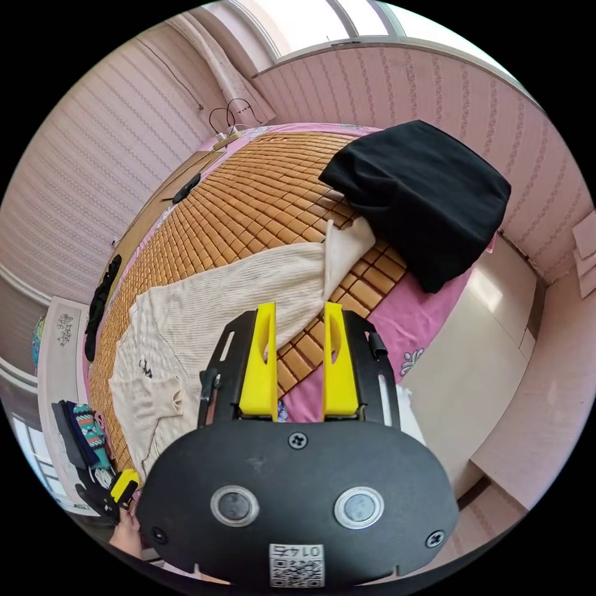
Please estimate how far the spot at <229, 208> lies from the spot at <162, 250>. Give it in millimetres.
272 mm
Estimate the real-world distance between the spot at <390, 445> and the spot at <238, 310>. Give it in millimetres.
236 mm
I'd like to know the distance between the spot at <171, 279> and the spot at <363, 376>. Give it in millimetres.
444 mm
Tell me which of the spot at <238, 310> and the spot at <363, 376> is more distant from the lens.
The spot at <238, 310>
The spot at <162, 250> farther than the spot at <272, 257> by? Give it in millimetres.
173 mm
From the camera, how far is the spot at <390, 445>? Give it in millimetres.
40 mm
For this image, determine the depth of the spot at <229, 208>. Give it in millimetres.
346 mm
What's the depth of the spot at <171, 279> in this frame? Give it in millimetres.
345 mm
